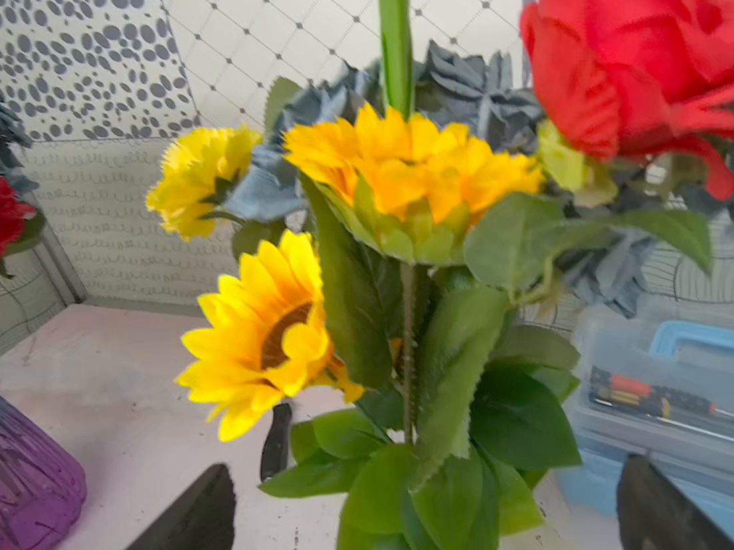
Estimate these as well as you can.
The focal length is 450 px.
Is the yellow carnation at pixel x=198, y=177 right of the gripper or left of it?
Left
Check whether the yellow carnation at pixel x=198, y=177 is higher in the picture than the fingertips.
Yes
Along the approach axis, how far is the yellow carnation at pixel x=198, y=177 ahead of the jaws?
0.161 metres
